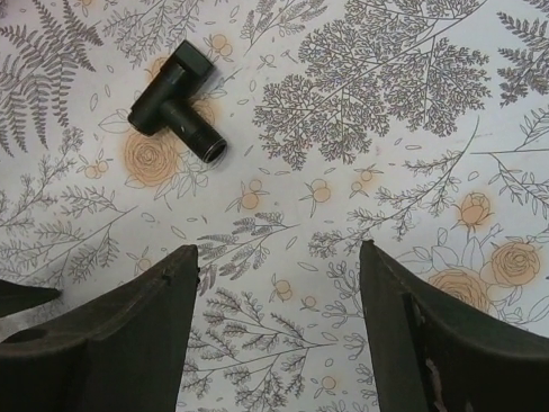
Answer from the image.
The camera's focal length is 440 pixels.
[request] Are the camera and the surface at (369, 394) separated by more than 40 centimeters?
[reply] no
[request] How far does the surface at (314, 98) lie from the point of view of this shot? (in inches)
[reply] roughly 11.0 inches
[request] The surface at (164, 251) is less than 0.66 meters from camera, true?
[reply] yes
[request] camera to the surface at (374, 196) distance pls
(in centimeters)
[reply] roughly 27.5 centimeters
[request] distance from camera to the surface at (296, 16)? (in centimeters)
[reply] roughly 27.8 centimeters
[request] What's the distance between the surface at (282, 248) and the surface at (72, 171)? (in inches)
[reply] roughly 6.4 inches
